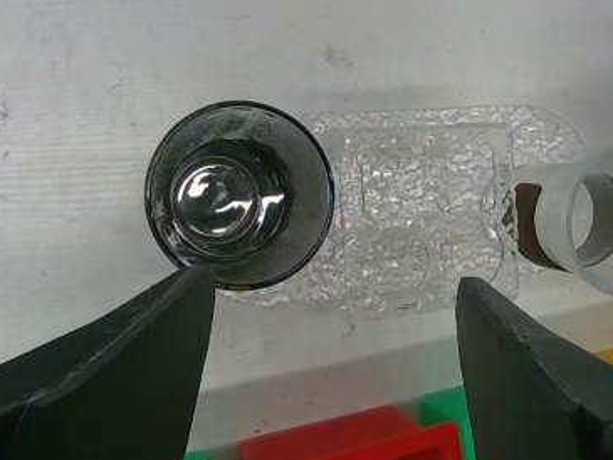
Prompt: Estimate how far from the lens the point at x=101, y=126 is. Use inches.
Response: Around 15.0 in.

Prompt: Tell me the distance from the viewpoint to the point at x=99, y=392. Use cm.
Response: I'd estimate 9.1 cm.

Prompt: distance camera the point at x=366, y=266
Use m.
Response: It's roughly 0.423 m from the lens.

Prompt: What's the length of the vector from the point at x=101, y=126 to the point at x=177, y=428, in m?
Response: Roughly 0.286 m.

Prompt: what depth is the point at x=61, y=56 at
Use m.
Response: Around 0.374 m.

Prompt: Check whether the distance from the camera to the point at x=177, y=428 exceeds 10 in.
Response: no

